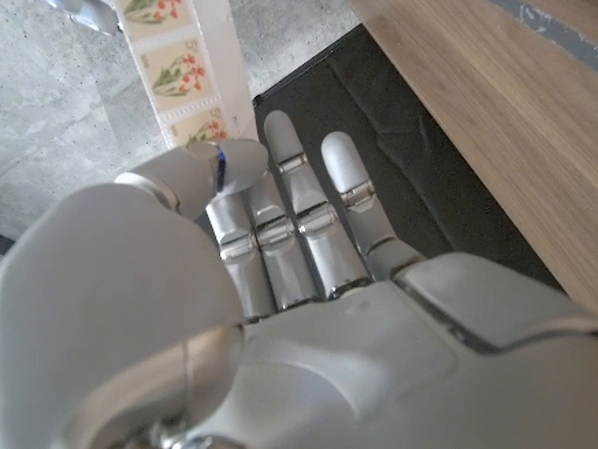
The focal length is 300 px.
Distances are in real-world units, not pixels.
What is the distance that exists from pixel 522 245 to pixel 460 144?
171mm

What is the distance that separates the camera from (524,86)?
350 mm

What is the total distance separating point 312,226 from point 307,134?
2.166ft

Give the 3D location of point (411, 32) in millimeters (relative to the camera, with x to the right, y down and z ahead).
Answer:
(186, -301, 556)

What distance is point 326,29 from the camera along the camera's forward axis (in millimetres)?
922

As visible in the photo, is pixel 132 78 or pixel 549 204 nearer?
pixel 549 204

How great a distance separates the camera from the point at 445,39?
461 mm

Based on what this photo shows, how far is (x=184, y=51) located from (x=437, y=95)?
55.0 centimetres

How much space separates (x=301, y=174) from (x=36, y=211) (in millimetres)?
1429

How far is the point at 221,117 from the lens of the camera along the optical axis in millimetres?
114

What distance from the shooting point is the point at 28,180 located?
994 mm

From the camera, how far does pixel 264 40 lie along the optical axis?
0.896m

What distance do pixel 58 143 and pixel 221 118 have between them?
1.152 metres

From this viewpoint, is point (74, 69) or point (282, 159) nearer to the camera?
point (282, 159)

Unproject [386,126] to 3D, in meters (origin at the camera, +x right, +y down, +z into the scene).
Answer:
(0.176, -0.187, 0.668)

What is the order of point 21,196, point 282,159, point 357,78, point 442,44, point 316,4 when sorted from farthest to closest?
point 21,196
point 316,4
point 357,78
point 442,44
point 282,159

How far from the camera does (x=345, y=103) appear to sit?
2.478ft

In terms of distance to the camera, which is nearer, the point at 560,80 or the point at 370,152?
the point at 560,80

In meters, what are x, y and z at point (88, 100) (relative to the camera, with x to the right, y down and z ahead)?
(-0.652, -0.352, 0.867)

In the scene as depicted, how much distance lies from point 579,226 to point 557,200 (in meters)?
0.032

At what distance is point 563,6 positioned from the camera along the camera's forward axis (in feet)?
0.898

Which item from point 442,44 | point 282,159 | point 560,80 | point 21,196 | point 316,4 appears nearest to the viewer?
point 282,159

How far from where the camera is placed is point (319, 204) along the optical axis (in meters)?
0.135
